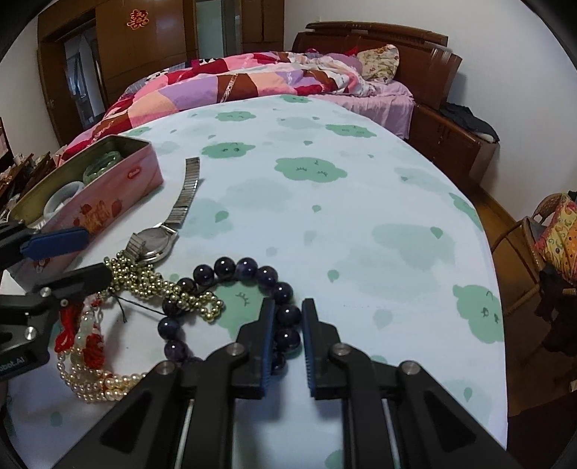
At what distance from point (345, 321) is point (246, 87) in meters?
1.04

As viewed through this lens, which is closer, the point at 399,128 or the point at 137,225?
the point at 137,225

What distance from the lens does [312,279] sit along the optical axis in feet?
0.45

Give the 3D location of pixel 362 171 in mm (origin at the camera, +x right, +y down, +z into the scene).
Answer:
(75, -64, 218)

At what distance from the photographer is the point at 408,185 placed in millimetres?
202

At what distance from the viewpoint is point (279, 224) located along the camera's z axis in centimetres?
17.0

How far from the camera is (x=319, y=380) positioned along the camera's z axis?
0.212 feet

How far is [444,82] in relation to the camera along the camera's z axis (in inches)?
38.03

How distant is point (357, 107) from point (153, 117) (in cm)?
98.1

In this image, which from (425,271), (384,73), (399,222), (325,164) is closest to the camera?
(425,271)

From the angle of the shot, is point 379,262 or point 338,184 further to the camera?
point 338,184

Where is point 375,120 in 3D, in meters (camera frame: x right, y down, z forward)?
(0.500, -0.665, 1.134)

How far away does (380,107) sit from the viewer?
3.590ft

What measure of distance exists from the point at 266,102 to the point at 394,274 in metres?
0.38

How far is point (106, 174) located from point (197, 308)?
0.499 ft

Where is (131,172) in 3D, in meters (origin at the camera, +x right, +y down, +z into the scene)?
(-0.151, -0.062, 0.178)

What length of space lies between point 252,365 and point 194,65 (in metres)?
2.29

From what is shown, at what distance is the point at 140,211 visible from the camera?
0.18 meters

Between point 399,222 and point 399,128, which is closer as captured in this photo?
point 399,222

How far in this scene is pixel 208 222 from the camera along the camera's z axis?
0.17 meters

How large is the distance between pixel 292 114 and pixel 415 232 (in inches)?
10.57

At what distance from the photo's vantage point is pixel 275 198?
19.1 centimetres

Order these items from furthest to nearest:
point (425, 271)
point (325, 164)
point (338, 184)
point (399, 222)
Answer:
point (325, 164)
point (338, 184)
point (399, 222)
point (425, 271)
